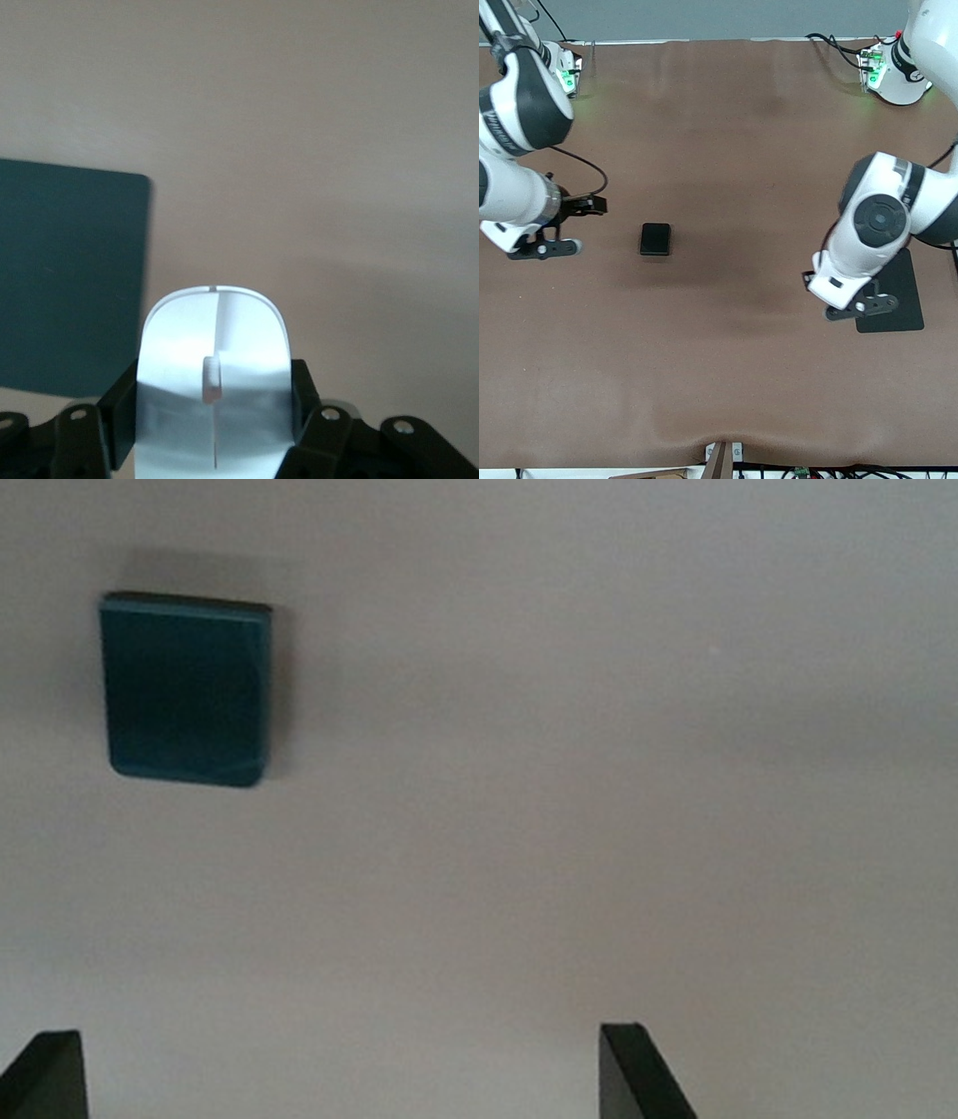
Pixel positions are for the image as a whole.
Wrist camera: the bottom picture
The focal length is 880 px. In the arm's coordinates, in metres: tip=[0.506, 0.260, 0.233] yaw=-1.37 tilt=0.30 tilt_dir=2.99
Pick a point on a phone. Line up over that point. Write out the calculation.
Phone: at (195, 688)
Going straight down, the gripper lands at: (425, 653)
Gap right in the picture ≈ -0.097 m
Gap up in the picture ≈ -0.010 m
Picture right, in the arm's axes = (cos(yaw), sin(yaw)) = (cos(-1.37), sin(-1.37)) = (0.199, -0.980)
Picture up, in the arm's axes = (-sin(yaw), cos(yaw)) = (0.980, 0.199)
Move = gap right × picture right + gap up × picture up = -0.097 × (0.199, -0.980) + (-0.010) × (0.980, 0.199) = (-0.029, 0.093) m
Goal = tip + move = (0.506, 0.260) + (-0.029, 0.093) = (0.477, 0.353) m
Length of the move = √((-0.029)² + 0.093²) = 0.097 m
Lined up already (within 0.02 m)? 0.097 ≥ 0.02, so no
